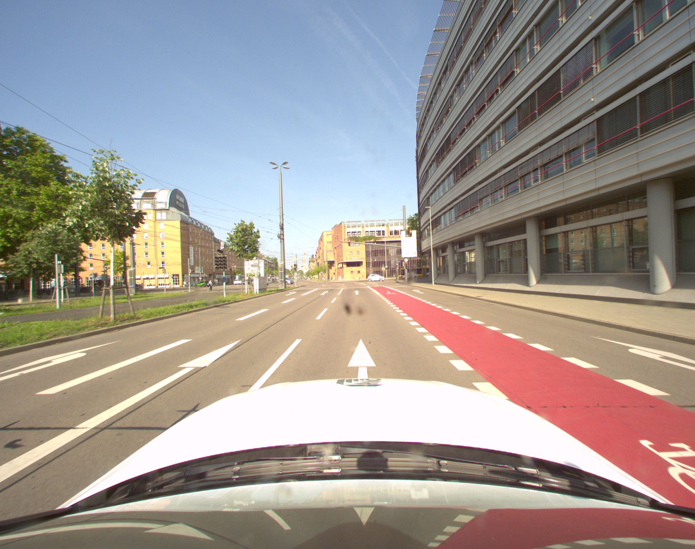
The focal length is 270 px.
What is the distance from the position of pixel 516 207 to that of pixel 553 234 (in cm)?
246

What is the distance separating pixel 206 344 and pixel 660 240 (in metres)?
14.5

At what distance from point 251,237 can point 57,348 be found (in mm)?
15657

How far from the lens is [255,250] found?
21.7 metres

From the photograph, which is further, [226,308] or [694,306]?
[226,308]

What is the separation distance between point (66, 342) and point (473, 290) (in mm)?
20904

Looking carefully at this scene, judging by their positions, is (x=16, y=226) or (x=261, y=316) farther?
(x=16, y=226)

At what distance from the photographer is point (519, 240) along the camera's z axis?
17.4 metres

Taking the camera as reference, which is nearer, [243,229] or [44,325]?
[44,325]

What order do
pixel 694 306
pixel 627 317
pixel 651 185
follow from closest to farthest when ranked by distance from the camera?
1. pixel 627 317
2. pixel 694 306
3. pixel 651 185

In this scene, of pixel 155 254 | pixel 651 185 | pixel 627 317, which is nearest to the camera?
pixel 627 317

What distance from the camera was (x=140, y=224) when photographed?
10577mm

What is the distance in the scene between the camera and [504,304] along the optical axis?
41.5ft

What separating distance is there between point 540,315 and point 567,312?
0.77m

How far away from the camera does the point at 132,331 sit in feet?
26.8

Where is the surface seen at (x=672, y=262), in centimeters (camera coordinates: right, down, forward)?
(1109, -40, 900)

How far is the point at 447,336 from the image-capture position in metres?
6.63

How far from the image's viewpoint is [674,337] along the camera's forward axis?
5784 millimetres

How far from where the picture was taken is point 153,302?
22.3m

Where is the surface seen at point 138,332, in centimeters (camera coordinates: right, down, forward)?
(-580, 161, 780)

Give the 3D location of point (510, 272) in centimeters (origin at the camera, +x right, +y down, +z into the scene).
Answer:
(1110, -15, 1830)

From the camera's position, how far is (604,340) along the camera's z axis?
583cm

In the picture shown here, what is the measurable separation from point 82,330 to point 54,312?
12.7 meters
